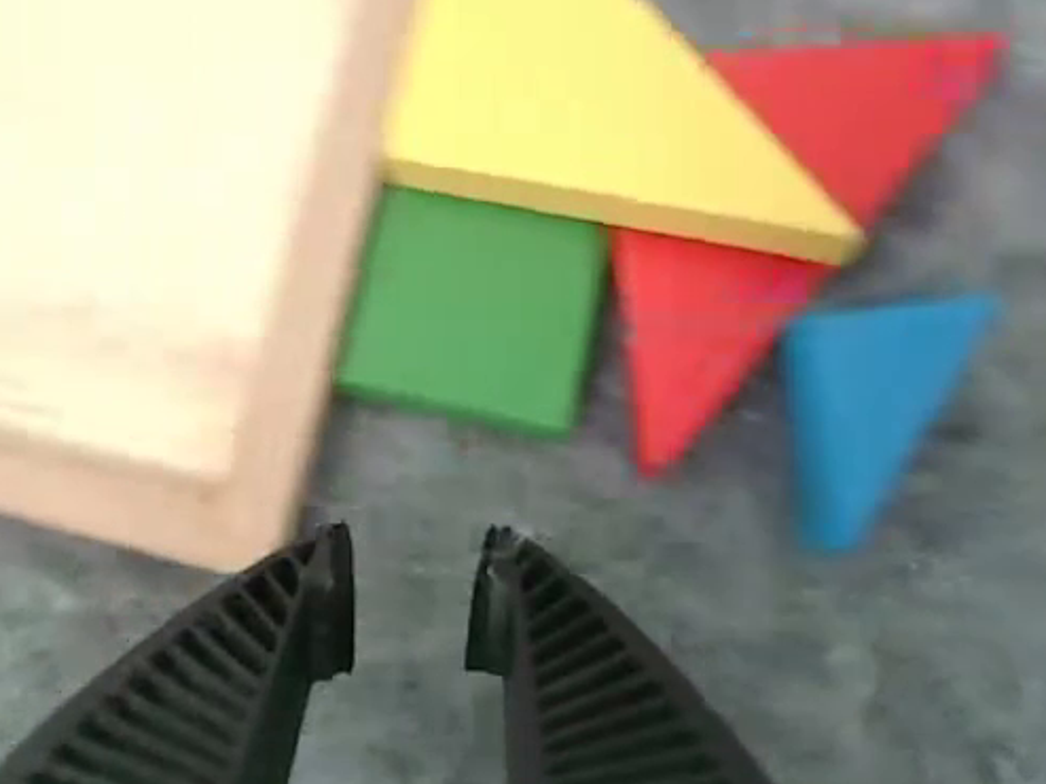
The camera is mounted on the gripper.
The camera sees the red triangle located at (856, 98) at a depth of 15.7 cm.
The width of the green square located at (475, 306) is 3.7 cm.
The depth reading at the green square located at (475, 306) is 14.8 cm.
